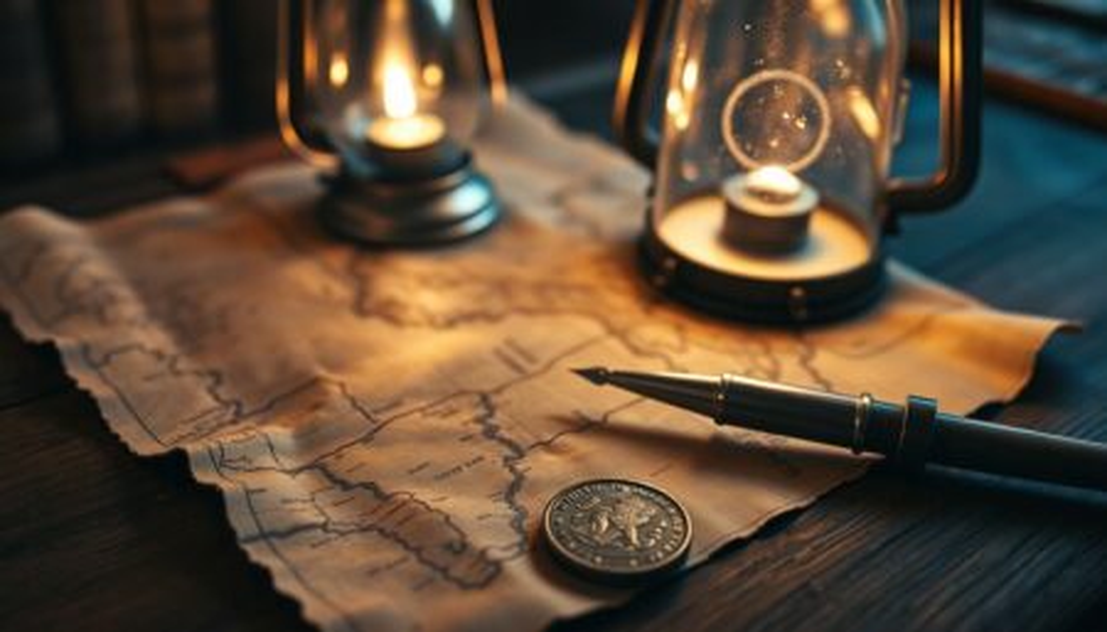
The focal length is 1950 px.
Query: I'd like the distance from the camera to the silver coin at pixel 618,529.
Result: 55.5 centimeters
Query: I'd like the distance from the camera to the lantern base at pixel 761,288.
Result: 64.9 centimeters
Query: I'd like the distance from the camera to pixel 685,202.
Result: 69.4 centimeters
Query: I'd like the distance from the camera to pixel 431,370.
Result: 62.7 centimeters
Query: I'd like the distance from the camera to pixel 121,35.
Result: 73.8 centimeters
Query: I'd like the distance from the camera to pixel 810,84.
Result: 64.1 centimeters
